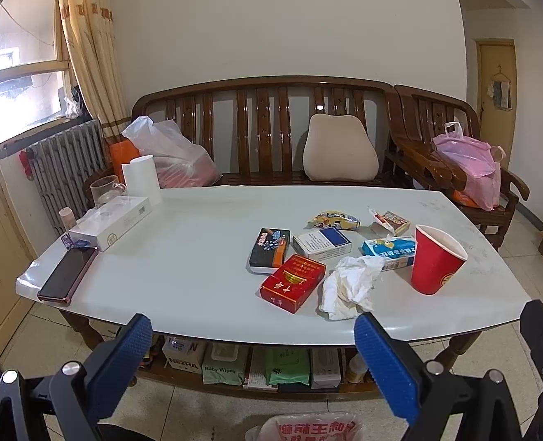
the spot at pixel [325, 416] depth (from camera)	40.2 centimeters.
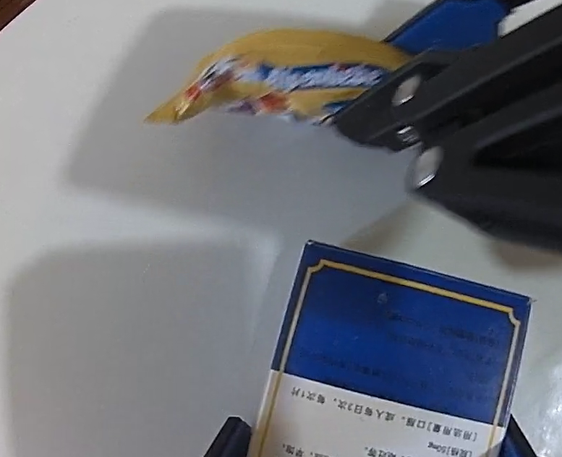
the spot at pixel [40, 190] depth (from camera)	16.4 centimeters.
